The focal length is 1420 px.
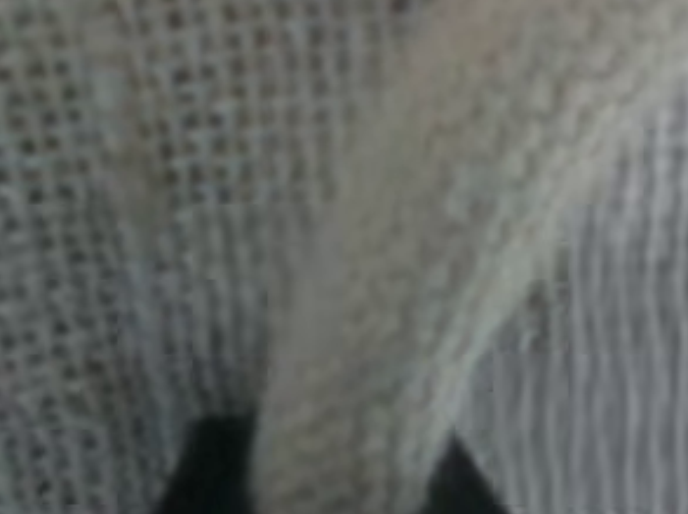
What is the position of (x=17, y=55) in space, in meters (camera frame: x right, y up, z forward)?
(-0.024, 0.015, 0.102)

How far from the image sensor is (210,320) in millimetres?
115

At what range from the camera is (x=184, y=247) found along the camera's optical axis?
111 millimetres

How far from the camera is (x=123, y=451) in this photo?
0.395ft

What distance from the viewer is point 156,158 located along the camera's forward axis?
0.107 meters

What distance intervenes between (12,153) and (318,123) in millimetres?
23

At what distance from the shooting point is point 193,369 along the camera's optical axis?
0.117m

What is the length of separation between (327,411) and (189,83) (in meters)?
0.026

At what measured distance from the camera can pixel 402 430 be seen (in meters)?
0.102

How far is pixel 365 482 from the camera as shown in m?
0.102

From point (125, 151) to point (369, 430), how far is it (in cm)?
2.8

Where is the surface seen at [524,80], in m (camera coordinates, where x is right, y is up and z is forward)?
(0.012, 0.012, 0.098)

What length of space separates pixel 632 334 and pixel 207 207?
0.124 feet

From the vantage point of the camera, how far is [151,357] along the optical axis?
0.116 metres

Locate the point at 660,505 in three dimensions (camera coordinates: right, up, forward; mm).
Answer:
(28, -22, 132)

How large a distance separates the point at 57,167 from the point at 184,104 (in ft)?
0.036

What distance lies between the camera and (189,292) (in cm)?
11.3
